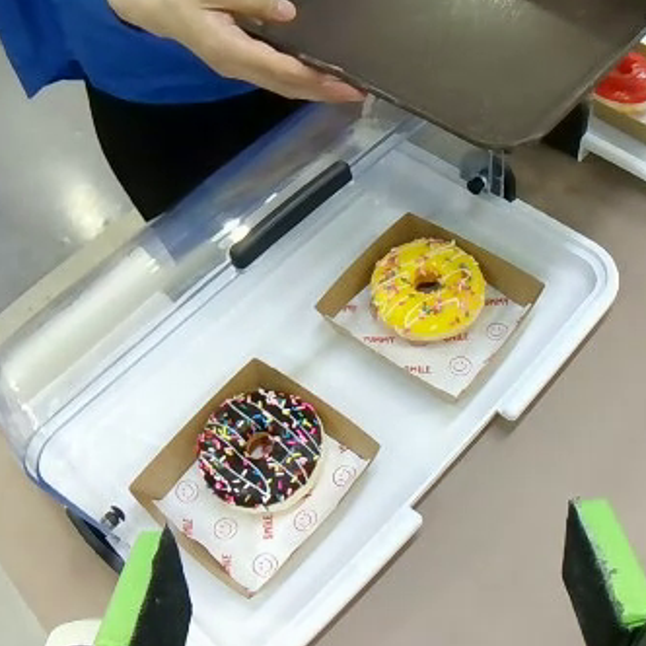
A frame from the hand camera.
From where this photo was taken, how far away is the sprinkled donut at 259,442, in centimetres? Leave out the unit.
50

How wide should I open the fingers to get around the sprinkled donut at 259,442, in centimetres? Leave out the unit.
9

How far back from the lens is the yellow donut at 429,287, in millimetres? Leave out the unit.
578

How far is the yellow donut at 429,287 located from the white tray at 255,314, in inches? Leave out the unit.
6

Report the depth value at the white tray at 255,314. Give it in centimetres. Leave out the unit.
60

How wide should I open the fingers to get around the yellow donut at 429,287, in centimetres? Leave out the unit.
9

